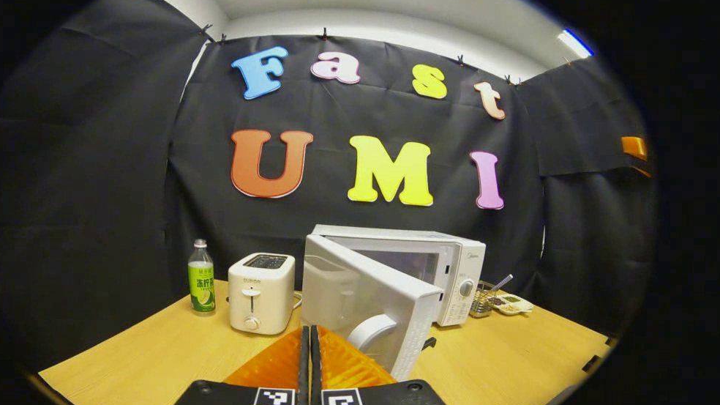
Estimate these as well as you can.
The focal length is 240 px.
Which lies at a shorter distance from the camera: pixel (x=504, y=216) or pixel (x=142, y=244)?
Pixel (x=142, y=244)
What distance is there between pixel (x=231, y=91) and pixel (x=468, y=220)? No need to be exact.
1.13 meters
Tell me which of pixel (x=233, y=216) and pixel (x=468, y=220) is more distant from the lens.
Pixel (x=468, y=220)
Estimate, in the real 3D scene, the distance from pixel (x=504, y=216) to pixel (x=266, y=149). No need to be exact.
1.03 meters
